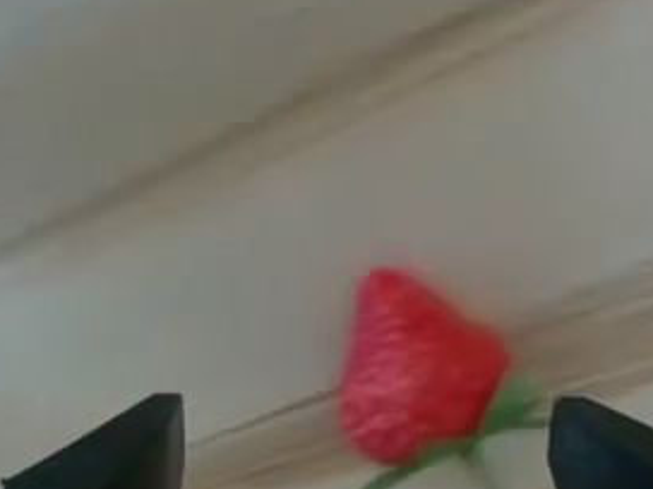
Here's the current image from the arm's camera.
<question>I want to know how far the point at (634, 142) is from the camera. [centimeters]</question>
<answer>I'd say 16.2 cm.</answer>
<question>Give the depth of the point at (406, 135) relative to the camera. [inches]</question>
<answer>Somewhere near 6.2 in.</answer>
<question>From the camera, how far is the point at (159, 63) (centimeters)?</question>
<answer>It's roughly 15.0 cm from the lens.</answer>
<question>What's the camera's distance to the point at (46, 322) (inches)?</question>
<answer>I'd estimate 6.5 in.</answer>
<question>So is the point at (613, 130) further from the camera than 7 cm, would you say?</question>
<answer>yes</answer>
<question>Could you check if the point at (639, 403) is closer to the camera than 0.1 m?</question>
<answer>no</answer>
